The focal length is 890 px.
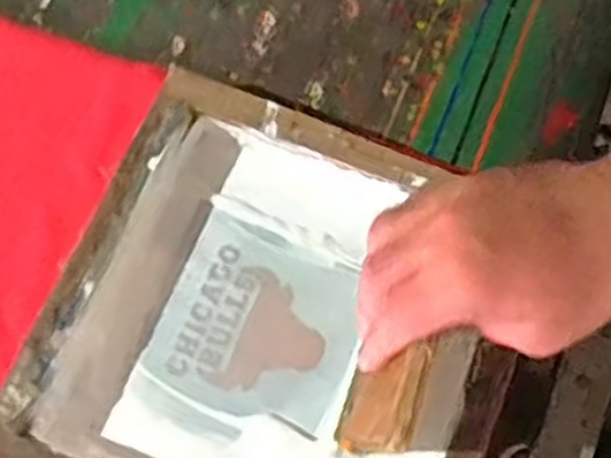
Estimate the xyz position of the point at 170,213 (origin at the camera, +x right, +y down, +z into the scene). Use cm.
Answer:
(-7.7, -1.1, 56.2)

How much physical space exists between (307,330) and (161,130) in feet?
0.487

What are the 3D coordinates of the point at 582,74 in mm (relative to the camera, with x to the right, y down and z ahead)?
(191, -106, 578)

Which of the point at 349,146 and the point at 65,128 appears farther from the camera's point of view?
the point at 65,128

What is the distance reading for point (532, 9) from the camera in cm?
59.4

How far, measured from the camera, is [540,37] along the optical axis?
587 millimetres

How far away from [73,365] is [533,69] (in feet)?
1.109

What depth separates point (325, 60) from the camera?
602 mm

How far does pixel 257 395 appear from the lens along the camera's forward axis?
0.543 meters

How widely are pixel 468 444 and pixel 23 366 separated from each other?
0.803 ft

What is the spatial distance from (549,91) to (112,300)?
30.3 cm

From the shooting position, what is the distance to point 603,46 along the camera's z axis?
23.22 inches

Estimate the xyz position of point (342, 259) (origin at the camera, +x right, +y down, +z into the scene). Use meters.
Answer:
(0.026, 0.018, 0.557)

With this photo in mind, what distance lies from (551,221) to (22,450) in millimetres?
305

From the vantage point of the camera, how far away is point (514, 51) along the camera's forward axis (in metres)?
0.583

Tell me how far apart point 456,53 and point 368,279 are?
0.226 metres

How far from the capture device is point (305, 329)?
549mm

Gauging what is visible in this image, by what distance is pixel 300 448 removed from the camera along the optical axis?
0.527 meters

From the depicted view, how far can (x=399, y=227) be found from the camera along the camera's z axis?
0.429 metres
